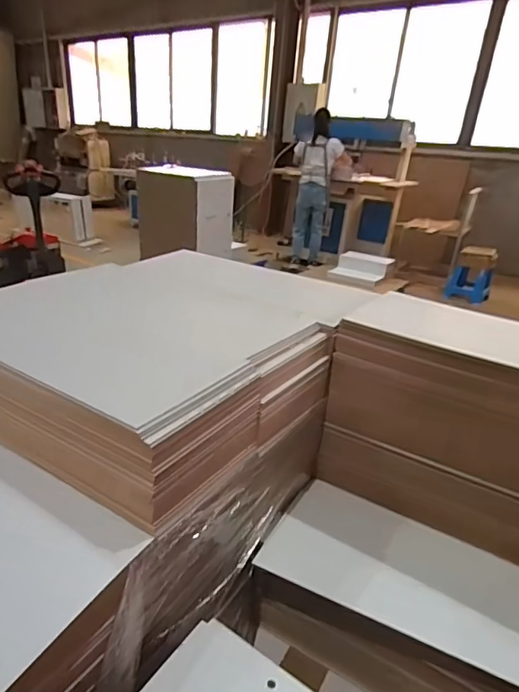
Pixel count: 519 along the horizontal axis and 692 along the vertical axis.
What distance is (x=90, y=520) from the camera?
3.272 ft

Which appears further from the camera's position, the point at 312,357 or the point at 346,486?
the point at 346,486

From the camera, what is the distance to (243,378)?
0.641m

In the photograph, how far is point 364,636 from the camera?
0.729 metres

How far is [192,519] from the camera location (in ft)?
1.942

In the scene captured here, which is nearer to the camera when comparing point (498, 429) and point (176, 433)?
point (176, 433)

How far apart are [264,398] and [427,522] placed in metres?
0.401

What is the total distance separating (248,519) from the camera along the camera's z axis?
71.1cm

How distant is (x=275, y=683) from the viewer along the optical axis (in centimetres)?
50.3

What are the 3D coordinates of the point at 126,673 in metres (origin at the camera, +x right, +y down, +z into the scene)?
(-0.152, 0.377, 0.502)

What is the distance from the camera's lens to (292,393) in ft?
2.466

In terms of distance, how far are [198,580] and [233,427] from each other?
0.709 feet

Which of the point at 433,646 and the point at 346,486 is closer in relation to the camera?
the point at 433,646

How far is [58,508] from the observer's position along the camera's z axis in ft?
3.125

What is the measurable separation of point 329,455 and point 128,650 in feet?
1.691

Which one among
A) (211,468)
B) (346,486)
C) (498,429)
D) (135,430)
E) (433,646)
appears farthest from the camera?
(346,486)

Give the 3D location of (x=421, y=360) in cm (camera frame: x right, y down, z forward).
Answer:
(26.0, 3.1, 82.6)

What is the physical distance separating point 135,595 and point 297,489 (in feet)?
1.393

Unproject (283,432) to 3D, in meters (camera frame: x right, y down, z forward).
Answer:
(0.036, 0.141, 0.761)

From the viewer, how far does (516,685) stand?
0.626m

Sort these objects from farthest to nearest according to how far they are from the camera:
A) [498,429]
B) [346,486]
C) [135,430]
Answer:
[346,486], [498,429], [135,430]

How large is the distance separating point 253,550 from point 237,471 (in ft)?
0.533

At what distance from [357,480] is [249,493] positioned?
27.7cm
